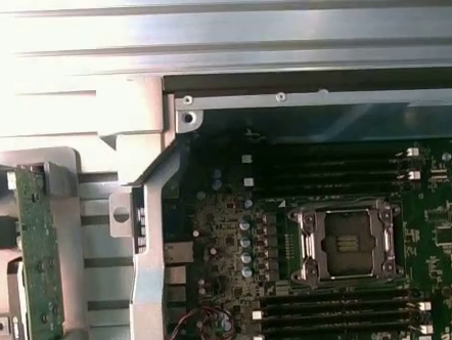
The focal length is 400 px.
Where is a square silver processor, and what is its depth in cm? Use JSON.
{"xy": [346, 238], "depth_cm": 36.2}
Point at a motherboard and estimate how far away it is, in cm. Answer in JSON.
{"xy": [325, 249], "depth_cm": 36.1}
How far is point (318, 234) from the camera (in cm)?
35.6
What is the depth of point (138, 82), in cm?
21.2
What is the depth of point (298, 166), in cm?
36.4
